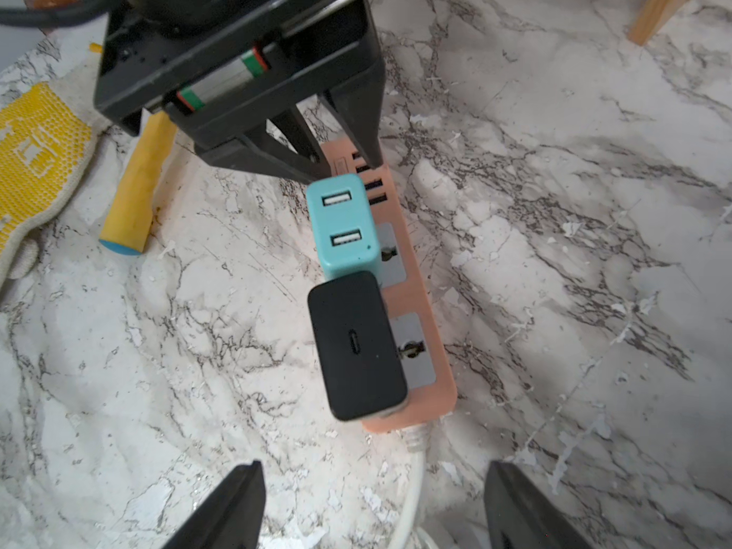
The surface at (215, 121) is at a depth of 12.0 centimeters.
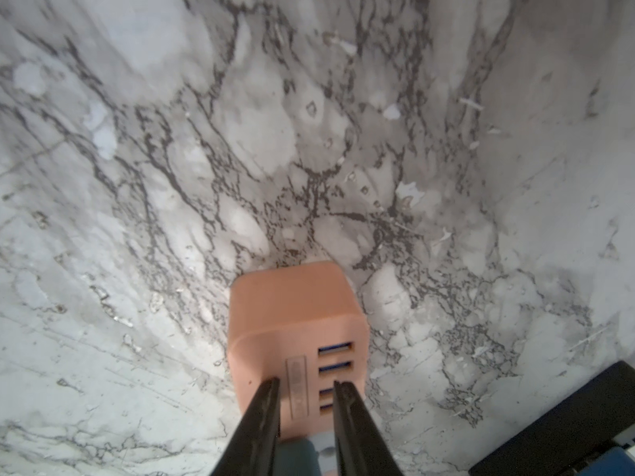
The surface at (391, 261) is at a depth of 12.2 centimeters.
